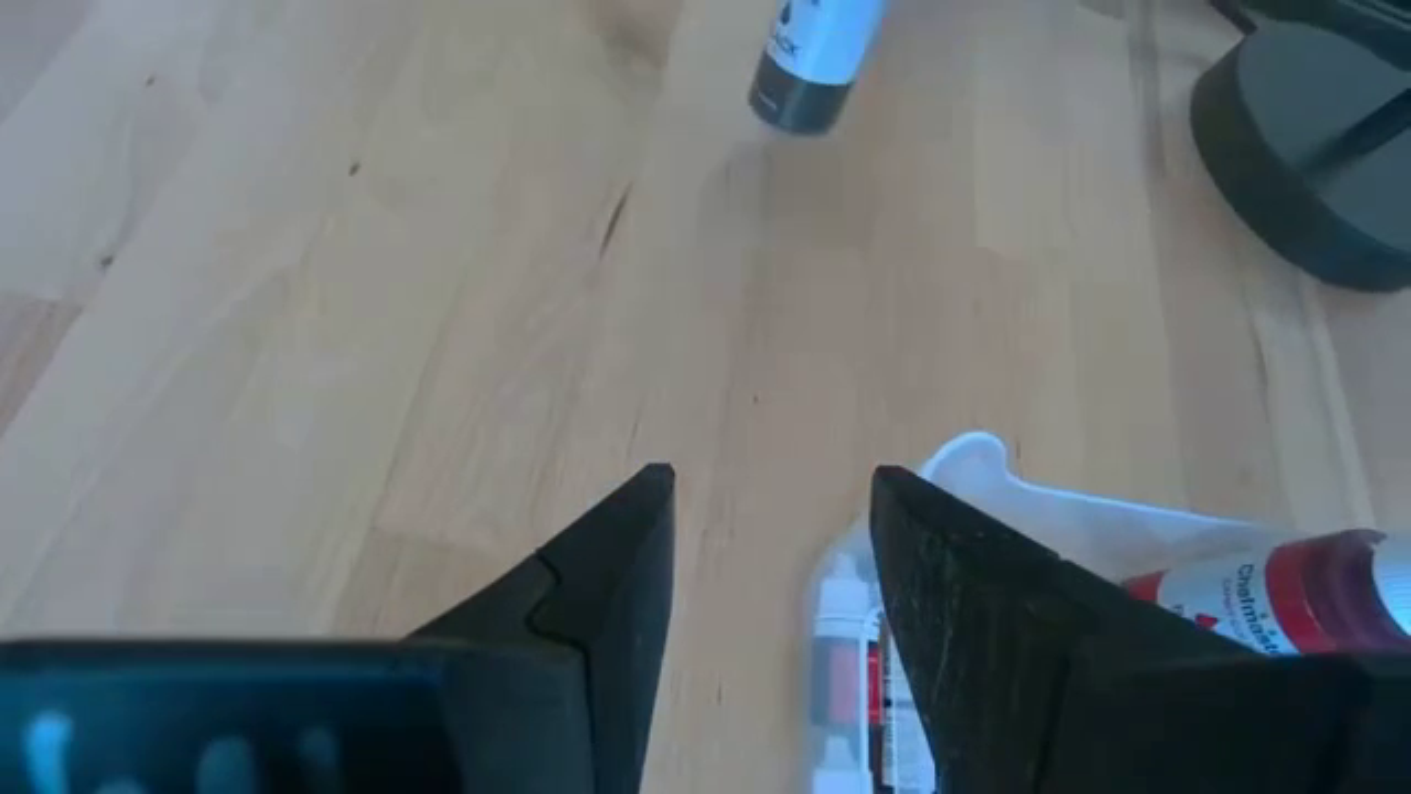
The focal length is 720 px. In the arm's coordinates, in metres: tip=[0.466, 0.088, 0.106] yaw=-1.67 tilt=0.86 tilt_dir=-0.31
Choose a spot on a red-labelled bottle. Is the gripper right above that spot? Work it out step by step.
Red-labelled bottle: pixel (1310, 596)
Where the gripper would land: (647, 636)
Gap right in the image ≈ 0.161 m
Gap up in the image ≈ 0.006 m
Image right, in the arm's axes = (cos(yaw), sin(yaw)) = (cos(-1.67), sin(-1.67)) = (-0.099, -0.995)
Image up, in the arm's axes = (-sin(yaw), cos(yaw)) = (0.995, -0.099)
Move = gap right * image right + gap up * image up = 0.161 * (-0.099, -0.995) + 0.006 * (0.995, -0.099) = (-0.010, -0.161) m
Goal = tip + move = (0.466, 0.088) + (-0.010, -0.161) = (0.456, -0.073) m
Length of the move = sqrt((-0.010)^2 + (-0.161)^2) = 0.161 m
Lined up (within 0.02 m)? 0.161 >= 0.02, so no
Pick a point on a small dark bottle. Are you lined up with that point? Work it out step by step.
Small dark bottle: pixel (821, 36)
Where the gripper would land: (647, 636)
Gap right in the image ≈ 0.046 m
Gap up in the image ≈ 0.204 m
Image right, in the arm's axes = (cos(yaw), sin(yaw)) = (cos(-1.67), sin(-1.67)) = (-0.099, -0.995)
Image up, in the arm's axes = (-sin(yaw), cos(yaw)) = (0.995, -0.099)
Move = gap right * image right + gap up * image up = 0.046 * (-0.099, -0.995) + 0.204 * (0.995, -0.099) = (0.198, -0.066) m
Goal = tip + move = (0.466, 0.088) + (0.198, -0.066) = (0.664, 0.022) m
Length of the move = sqrt(0.198^2 + (-0.066)^2) = 0.209 m
Lined up (within 0.02 m)? 0.209 >= 0.02, so no
